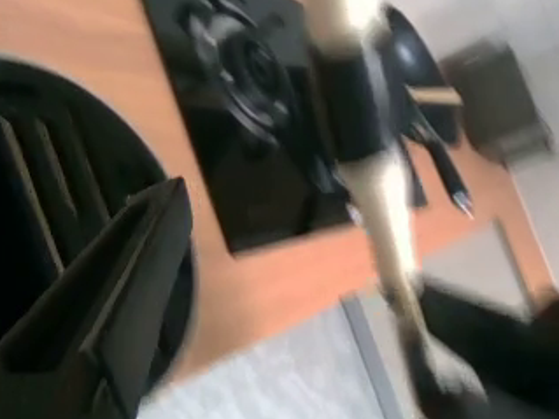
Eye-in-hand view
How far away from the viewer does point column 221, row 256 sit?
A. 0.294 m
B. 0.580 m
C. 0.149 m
B
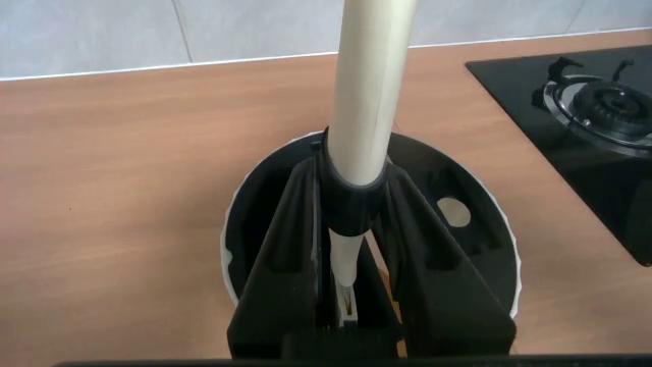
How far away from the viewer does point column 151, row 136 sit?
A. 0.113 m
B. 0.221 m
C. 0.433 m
C
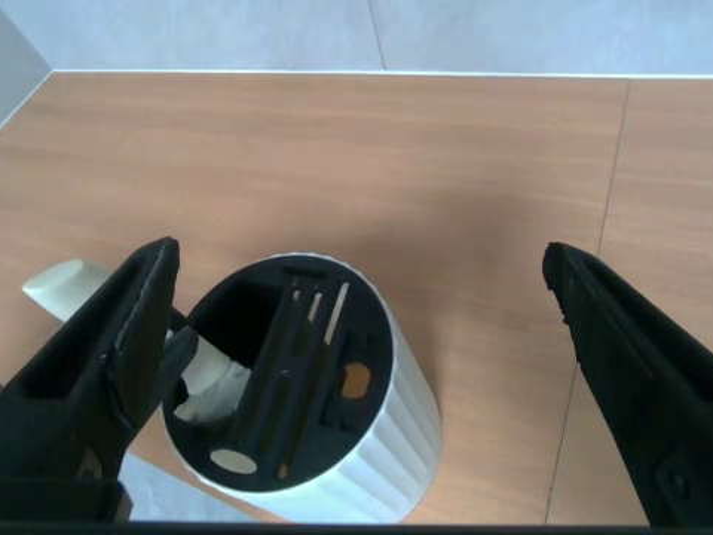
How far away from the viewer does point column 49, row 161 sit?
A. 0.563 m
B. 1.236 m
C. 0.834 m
C
